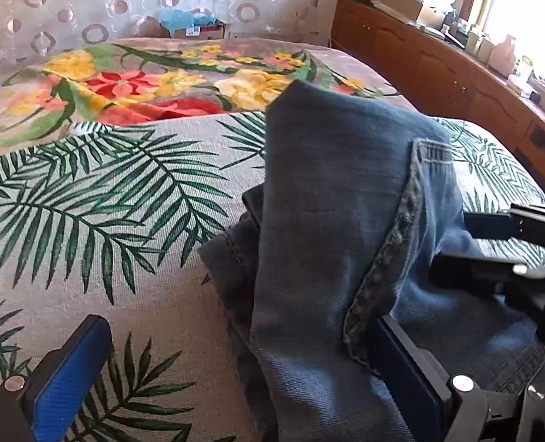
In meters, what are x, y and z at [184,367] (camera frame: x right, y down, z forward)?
(-0.036, 0.061, 0.115)

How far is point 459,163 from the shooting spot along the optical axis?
275 millimetres

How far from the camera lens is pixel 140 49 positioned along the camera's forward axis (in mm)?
902

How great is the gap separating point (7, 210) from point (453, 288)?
25.5 cm

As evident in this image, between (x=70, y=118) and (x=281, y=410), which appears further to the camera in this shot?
(x=70, y=118)

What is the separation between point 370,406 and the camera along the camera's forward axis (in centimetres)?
9.0

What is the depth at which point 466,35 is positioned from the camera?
119.6 centimetres

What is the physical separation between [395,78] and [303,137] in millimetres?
1697

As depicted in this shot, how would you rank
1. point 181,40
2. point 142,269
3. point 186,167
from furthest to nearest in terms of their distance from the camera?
point 181,40 → point 186,167 → point 142,269

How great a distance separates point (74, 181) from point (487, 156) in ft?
1.40

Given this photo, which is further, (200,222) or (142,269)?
(200,222)

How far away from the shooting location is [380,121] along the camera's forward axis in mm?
110

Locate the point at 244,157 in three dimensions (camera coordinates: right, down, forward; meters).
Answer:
(-0.018, -0.044, 0.206)

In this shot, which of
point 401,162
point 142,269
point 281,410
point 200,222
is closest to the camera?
point 281,410

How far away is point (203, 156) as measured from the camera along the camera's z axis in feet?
0.66

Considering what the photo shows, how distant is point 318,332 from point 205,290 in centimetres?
6.3

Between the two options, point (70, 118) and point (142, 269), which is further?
point (70, 118)

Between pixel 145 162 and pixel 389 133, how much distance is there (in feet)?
0.49

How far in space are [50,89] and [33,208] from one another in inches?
30.02

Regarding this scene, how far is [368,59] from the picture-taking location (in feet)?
5.23

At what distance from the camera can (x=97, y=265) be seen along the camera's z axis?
0.14m

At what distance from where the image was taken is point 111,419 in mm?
92

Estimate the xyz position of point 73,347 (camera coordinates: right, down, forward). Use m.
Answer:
(-0.060, 0.039, 0.074)
